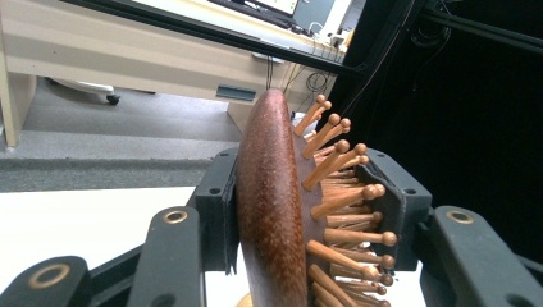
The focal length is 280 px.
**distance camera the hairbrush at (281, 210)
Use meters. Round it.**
0.07m

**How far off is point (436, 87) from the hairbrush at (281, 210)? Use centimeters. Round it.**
144cm

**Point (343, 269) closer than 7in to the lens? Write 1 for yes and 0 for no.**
1

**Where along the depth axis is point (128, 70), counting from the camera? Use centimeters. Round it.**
116cm

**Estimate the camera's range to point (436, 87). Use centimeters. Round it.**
126cm

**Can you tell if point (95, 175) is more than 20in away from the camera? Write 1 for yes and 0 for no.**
1

